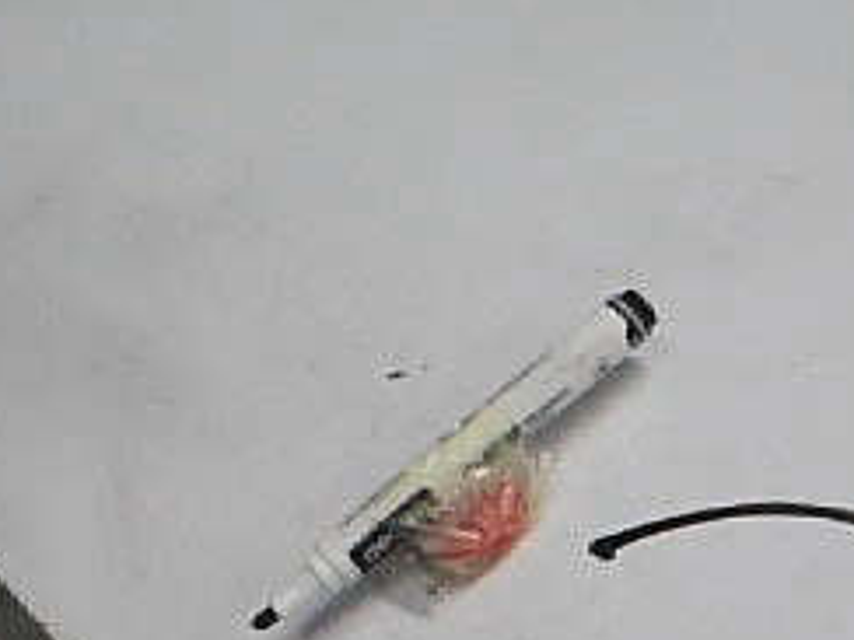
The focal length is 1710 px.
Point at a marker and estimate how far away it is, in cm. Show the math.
Location: (558, 379)
Edges: (254, 628), (646, 306)
Apparent span = √((646 − 254)² + (628 − 306)²) = 507 px
Physical span ≈ 13.7 cm
Depth = focal length × physical span ÷ apparent span = 1710 × 13.7 ÷ 507 = 46.2 cm
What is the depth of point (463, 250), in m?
0.540
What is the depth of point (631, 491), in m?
0.452
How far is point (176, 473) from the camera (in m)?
0.526
